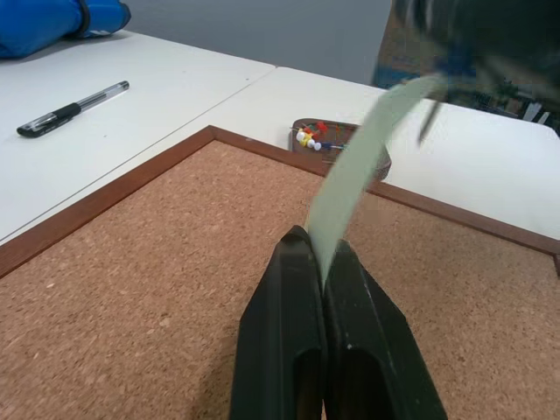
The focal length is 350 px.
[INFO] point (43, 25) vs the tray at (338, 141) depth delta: 105mm
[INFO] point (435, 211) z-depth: 244mm
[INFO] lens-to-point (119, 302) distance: 156mm
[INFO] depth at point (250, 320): 64mm
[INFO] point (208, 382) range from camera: 133mm
